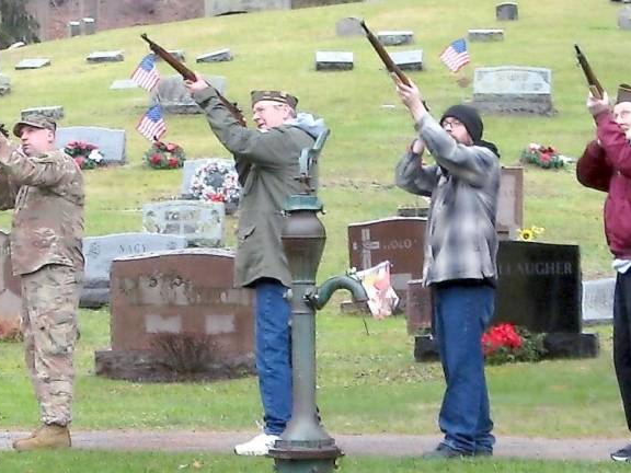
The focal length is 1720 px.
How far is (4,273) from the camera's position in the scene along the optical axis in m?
16.3

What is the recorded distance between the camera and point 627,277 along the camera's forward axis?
845 centimetres

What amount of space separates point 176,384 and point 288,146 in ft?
15.6

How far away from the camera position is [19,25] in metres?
60.1

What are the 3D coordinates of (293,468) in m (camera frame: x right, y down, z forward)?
(-0.10, 1.03, 7.63)

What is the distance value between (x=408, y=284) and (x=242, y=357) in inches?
120

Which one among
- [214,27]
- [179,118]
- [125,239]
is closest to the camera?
[125,239]

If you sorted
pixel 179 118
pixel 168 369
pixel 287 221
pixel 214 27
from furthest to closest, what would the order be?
pixel 214 27 → pixel 179 118 → pixel 168 369 → pixel 287 221

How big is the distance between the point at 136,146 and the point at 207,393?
53.4 feet

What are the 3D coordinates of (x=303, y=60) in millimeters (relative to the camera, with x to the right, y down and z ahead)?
(-242, -3701, 36130)

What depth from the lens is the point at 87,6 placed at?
2481 inches

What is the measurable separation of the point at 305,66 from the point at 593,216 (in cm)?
1346

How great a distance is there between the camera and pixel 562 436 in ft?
33.2

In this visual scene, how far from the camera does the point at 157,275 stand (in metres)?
13.7

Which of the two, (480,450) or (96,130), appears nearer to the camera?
(480,450)

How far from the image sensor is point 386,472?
8.03m

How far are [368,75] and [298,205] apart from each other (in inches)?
1042

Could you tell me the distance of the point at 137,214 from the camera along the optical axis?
22.6m

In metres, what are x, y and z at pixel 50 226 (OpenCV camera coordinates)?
(-1.42, -0.06, 9.20)

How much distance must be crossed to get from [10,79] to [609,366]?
24892mm

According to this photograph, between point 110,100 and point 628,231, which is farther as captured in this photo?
point 110,100

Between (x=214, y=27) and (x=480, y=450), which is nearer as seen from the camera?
(x=480, y=450)

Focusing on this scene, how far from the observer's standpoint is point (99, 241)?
58.4ft
